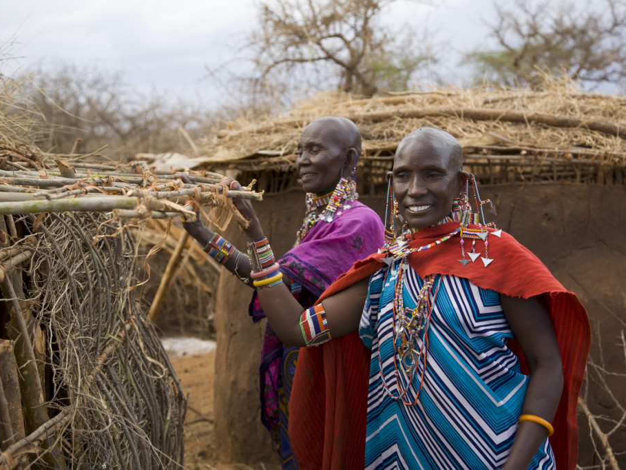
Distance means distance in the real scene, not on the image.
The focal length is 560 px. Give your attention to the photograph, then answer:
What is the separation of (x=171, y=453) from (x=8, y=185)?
5.56 feet

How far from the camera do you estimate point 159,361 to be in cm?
299

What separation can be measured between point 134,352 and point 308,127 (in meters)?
1.36

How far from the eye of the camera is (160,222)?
7.06 meters

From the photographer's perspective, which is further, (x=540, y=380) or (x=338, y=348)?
(x=338, y=348)

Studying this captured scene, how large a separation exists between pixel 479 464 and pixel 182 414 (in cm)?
189

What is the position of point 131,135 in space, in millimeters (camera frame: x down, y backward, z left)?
(-2587, -14636, 4707)

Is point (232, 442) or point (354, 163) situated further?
point (232, 442)

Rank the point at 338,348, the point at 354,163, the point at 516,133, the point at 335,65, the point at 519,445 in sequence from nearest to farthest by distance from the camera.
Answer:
the point at 519,445 < the point at 338,348 < the point at 354,163 < the point at 516,133 < the point at 335,65

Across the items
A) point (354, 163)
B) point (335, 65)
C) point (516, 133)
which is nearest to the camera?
point (354, 163)

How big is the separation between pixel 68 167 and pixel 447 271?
1.53 metres

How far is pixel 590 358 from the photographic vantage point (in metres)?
3.84

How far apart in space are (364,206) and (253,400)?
7.82ft

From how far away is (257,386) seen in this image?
4.35 m

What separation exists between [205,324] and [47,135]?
4.78 meters

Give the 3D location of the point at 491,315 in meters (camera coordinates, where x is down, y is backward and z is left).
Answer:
(0.25, -1.75, -0.56)

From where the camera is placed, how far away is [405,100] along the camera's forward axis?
4.95m

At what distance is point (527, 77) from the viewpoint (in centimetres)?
1097

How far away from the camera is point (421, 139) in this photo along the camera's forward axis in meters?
1.90

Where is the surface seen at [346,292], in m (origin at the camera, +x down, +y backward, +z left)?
(0.22, -2.11, -0.12)

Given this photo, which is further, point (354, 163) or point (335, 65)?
point (335, 65)

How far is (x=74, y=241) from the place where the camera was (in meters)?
2.19

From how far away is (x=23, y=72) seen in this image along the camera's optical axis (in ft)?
11.1
